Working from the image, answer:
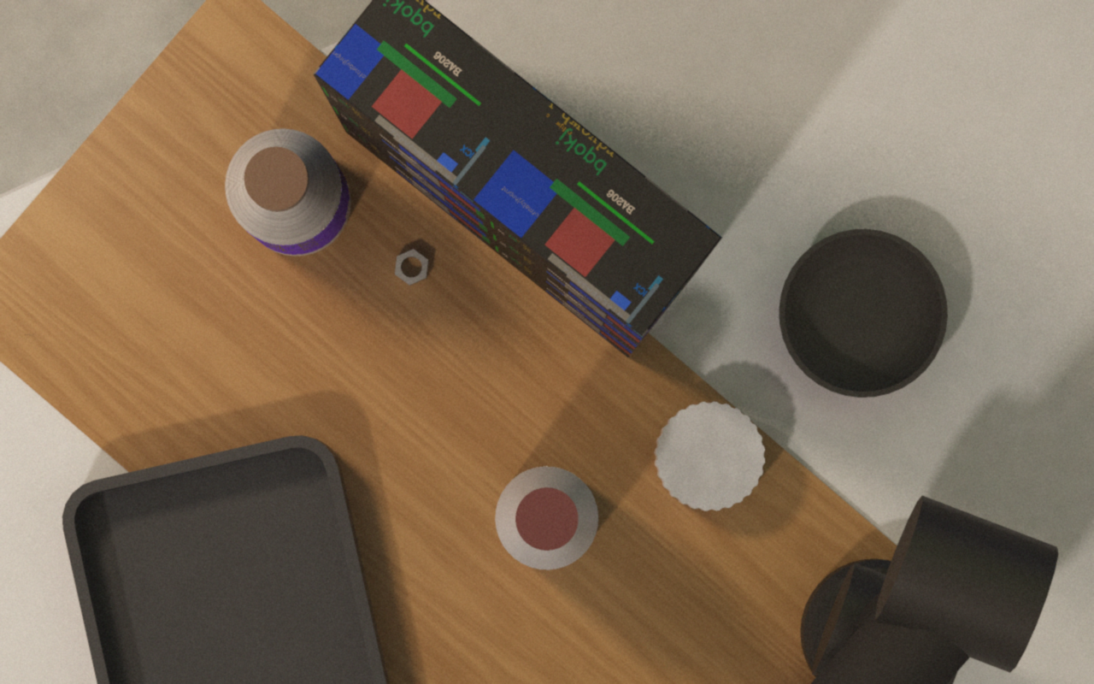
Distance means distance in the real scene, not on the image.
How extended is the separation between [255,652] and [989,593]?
49.5 centimetres

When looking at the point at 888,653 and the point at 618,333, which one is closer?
the point at 888,653

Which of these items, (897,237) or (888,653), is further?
(897,237)

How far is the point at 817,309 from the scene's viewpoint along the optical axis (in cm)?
210.9

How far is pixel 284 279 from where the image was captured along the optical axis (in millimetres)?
2111

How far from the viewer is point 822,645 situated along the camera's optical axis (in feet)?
6.519

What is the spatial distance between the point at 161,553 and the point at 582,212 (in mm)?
402

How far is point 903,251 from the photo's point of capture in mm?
2095

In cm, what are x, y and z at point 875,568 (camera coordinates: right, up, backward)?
(16.5, -11.3, -207.2)

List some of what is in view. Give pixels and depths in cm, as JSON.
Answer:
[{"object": "box", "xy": [514, 168], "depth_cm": 180.5}, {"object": "bowl", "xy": [863, 313], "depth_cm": 211.0}]

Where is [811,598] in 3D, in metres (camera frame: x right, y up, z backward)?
(0.133, -0.130, -2.083)

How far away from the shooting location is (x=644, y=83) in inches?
83.36

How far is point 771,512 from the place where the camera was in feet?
6.914

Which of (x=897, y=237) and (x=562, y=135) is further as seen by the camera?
(x=897, y=237)

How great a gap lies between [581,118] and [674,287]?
0.328 meters

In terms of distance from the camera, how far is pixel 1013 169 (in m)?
2.116

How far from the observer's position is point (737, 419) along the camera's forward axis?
2.080 metres

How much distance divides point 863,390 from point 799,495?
65 millimetres
